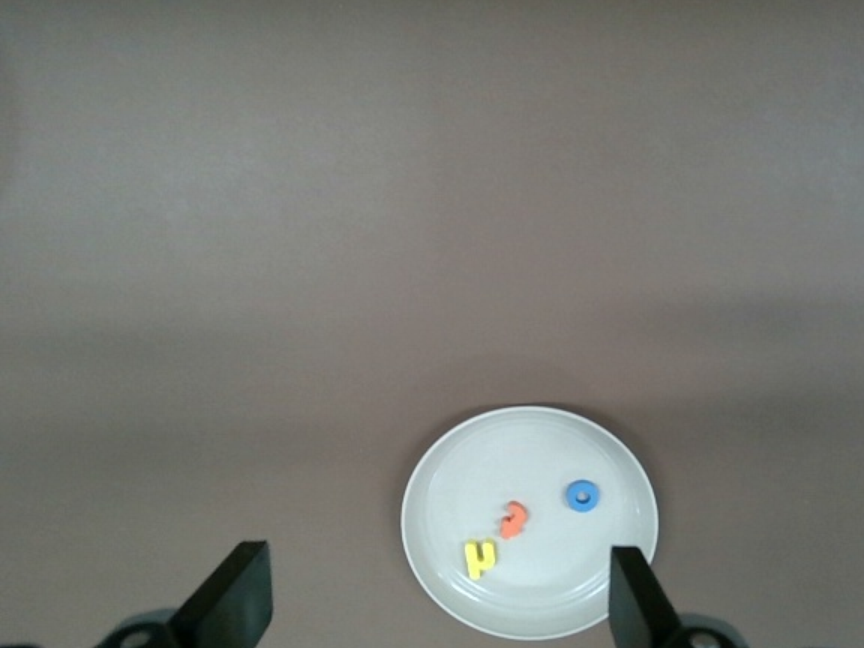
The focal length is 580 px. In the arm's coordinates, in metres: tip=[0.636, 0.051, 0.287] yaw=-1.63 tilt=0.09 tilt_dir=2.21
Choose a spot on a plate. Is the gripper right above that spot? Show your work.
Plate: pixel (525, 453)
Spot straight below the gripper: (492, 359)
Offset right in the image ≈ 0.025 m
Offset up in the image ≈ -0.075 m
Image right, in the arm's axes = (cos(yaw), sin(yaw)) = (cos(-1.63), sin(-1.63)) = (-0.059, -0.998)
Image up, in the arm's axes = (-sin(yaw), cos(yaw)) = (0.998, -0.059)
Move = offset right × image right + offset up × image up = 0.025 × (-0.059, -0.998) + (-0.075) × (0.998, -0.059) = (-0.076, -0.021) m
Target = tip + move = (0.636, 0.051) + (-0.076, -0.021) = (0.560, 0.030) m
Length of the move = √((-0.076)² + (-0.021)²) = 0.079 m
Lined up (within 0.02 m)? 0.079 ≥ 0.02, so no
